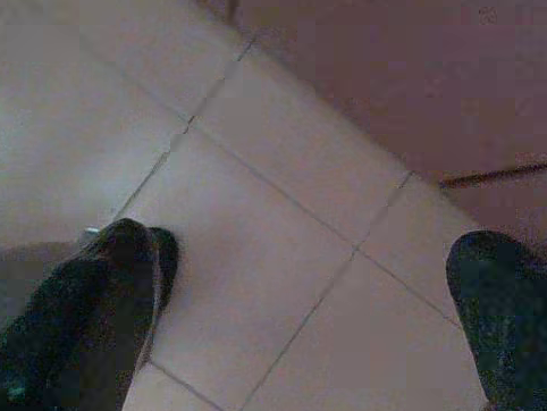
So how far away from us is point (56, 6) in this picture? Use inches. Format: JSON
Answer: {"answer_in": 24.0}
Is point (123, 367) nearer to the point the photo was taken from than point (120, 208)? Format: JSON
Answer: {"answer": true}
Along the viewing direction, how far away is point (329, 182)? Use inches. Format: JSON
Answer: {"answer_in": 25.8}
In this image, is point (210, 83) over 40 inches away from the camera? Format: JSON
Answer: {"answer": false}
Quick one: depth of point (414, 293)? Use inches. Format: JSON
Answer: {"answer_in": 26.6}
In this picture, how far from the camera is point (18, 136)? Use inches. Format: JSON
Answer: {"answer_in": 23.8}
